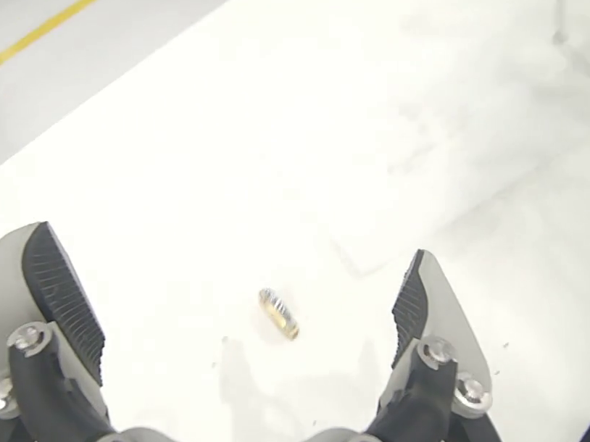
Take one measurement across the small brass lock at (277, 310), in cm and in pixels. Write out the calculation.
Physical span ≈ 5.0 cm
Endpoints: (261, 289), (296, 335)
Apparent span = √((296 - 261)² + (335 - 289)²) = 58 px
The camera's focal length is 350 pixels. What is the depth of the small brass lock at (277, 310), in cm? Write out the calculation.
Depth = focal length × physical span / apparent span = 350 × 5.0 / 58 = 30.2 cm
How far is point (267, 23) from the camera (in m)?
0.456
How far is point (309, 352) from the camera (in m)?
0.299
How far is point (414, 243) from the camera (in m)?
0.322
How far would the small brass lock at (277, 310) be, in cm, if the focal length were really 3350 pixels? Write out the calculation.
Depth = focal length × physical span / apparent span = 3350 × 5.0 / 58 = 288.8 cm
